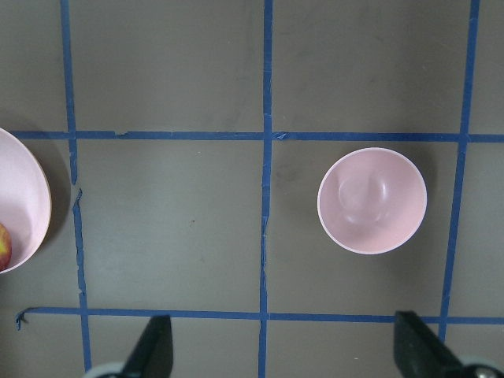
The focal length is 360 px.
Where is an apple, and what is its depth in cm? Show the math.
Position in the image: (5, 244)
Edge pixels: (5, 228), (5, 268)
Size in pixels = 268 - 228 = 40 px
Actual size: about 5.1 cm
Depth = focal length * actual size / size in pixels = 360 * 5.1 / 40 = 45.9 cm
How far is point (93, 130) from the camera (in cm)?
45.5
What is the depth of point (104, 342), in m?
0.51
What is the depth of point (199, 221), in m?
0.47
